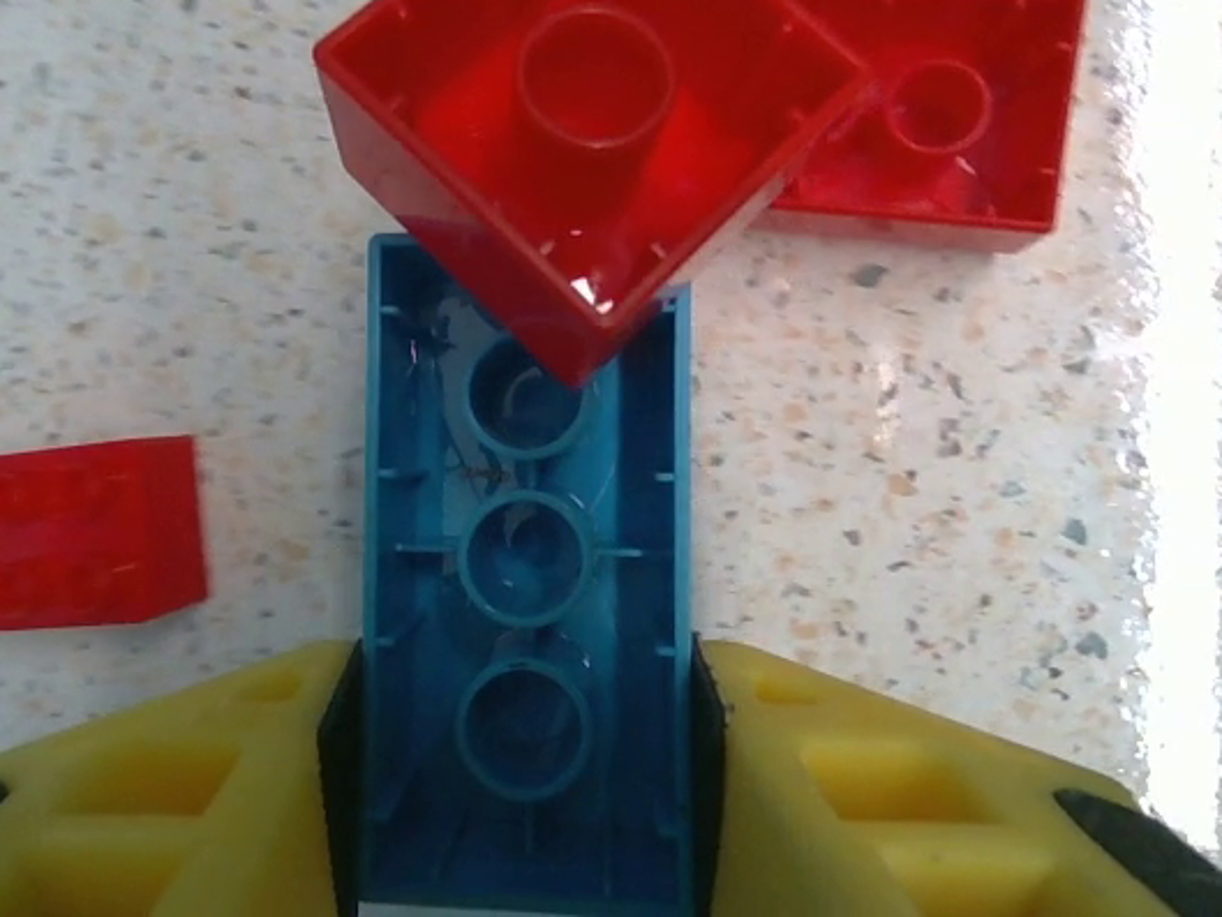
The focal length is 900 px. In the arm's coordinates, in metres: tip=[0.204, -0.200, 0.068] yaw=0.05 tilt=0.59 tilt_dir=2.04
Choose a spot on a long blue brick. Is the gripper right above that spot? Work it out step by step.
Long blue brick: at (525, 504)
Going straight down, the gripper lands at: (530, 685)
Offset right in the picture: about -0.001 m
Offset up in the picture: about 0.019 m
Picture right, in the arm's axes = (cos(yaw), sin(yaw)) = (cos(0.05), sin(0.05)) = (0.999, 0.050)
Picture up, in the arm's axes = (-sin(yaw), cos(yaw)) = (-0.050, 0.999)
Move = offset right * picture right + offset up * picture up = -0.001 * (0.999, 0.050) + 0.019 * (-0.050, 0.999) = (-0.002, 0.019) m
New position = tip + move = (0.204, -0.200) + (-0.002, 0.019) = (0.202, -0.181) m
Length of the move = sqrt((-0.002)^2 + 0.019^2) = 0.019 m
Lined up (within 0.02 m)? 0.019 < 0.02, so yes
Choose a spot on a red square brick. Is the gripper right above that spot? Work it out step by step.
Red square brick: at (587, 86)
Going straight down, the gripper lands at: (530, 685)
Offset right in the picture: about 0.010 m
Offset up in the picture: about 0.059 m
Picture right, in the arm's axes = (cos(yaw), sin(yaw)) = (cos(0.05), sin(0.05)) = (0.999, 0.050)
Picture up, in the arm's axes = (-sin(yaw), cos(yaw)) = (-0.050, 0.999)
Move = offset right * picture right + offset up * picture up = 0.010 * (0.999, 0.050) + 0.059 * (-0.050, 0.999) = (0.007, 0.059) m
New position = tip + move = (0.204, -0.200) + (0.007, 0.059) = (0.211, -0.141) m
Length of the move = sqrt(0.007^2 + 0.059^2) = 0.059 m
Lined up (within 0.02 m)? 0.059 >= 0.02, so no
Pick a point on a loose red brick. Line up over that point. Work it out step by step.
Loose red brick: at (31, 537)
Going straight down, the gripper lands at: (530, 685)
Offset right in the picture: about -0.101 m
Offset up in the picture: about 0.008 m
Picture right, in the arm's axes = (cos(yaw), sin(yaw)) = (cos(0.05), sin(0.05)) = (0.999, 0.050)
Picture up, in the arm's axes = (-sin(yaw), cos(yaw)) = (-0.050, 0.999)
Move = offset right * picture right + offset up * picture up = -0.101 * (0.999, 0.050) + 0.008 * (-0.050, 0.999) = (-0.101, 0.003) m
New position = tip + move = (0.204, -0.200) + (-0.101, 0.003) = (0.103, -0.197) m
Length of the move = sqrt((-0.101)^2 + 0.003^2) = 0.101 m
Lined up before the move (within 0.02 m)? 0.101 >= 0.02, so no
